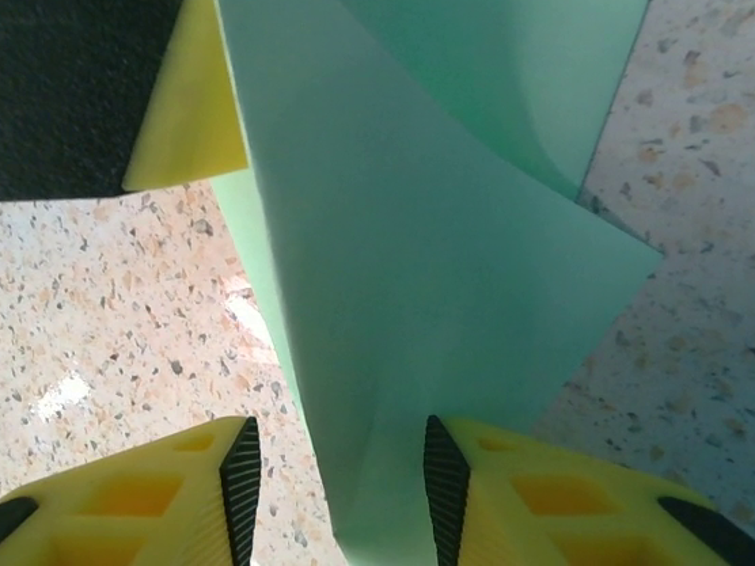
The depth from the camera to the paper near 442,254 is 9 cm.
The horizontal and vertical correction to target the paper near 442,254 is 2 cm to the right and 3 cm up.
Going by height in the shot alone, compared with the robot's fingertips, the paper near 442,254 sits higher.
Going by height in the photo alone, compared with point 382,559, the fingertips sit higher.
